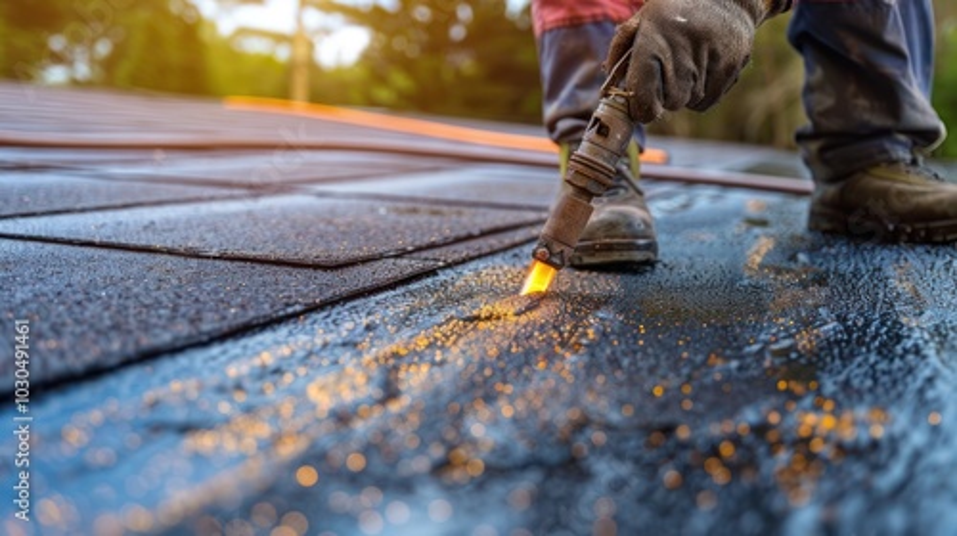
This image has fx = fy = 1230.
(1) What depth would a depth sensor at the camera report for the boot sole @ (615, 253)?
Solution: 1.52 meters
(2) Give the depth of the work boot @ (617, 219) relative to the camera.
Solution: 1.53 meters
(3) I need the actual distance from the work boot @ (617, 219) to the propane torch @ (582, 184), not the on-screen one.
Solution: 0.23 meters
(4) Is the propane torch's width under 0.08 meters? Reply YES or NO.
Solution: YES
